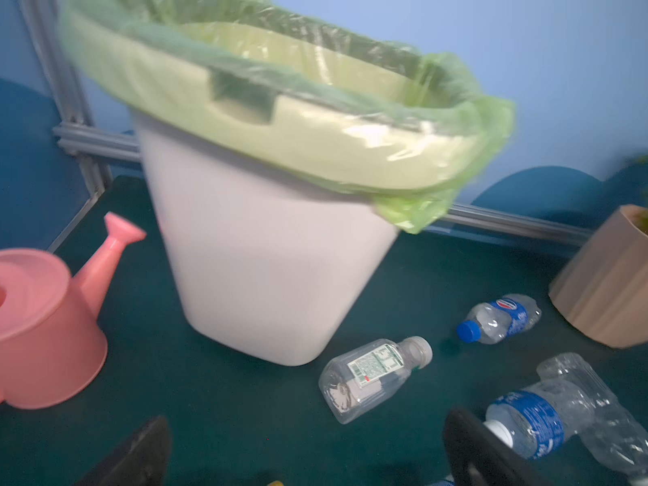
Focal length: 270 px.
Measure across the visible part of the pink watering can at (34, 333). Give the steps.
Actual size ≈ 14.3 cm
Endpoints: (6, 249), (57, 403)
Apparent size = √((57 − 6)² + (403 − 249)²) = 162 px
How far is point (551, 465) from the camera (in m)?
0.349
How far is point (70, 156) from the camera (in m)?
0.454
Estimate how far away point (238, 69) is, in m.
0.116
